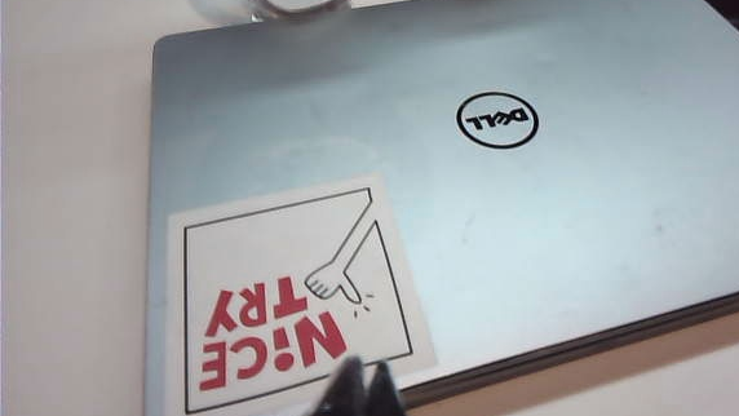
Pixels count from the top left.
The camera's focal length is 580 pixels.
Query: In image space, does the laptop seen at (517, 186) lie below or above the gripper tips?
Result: above
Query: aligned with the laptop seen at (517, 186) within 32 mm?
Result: no
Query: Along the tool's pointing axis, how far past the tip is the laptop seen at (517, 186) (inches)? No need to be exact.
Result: 6
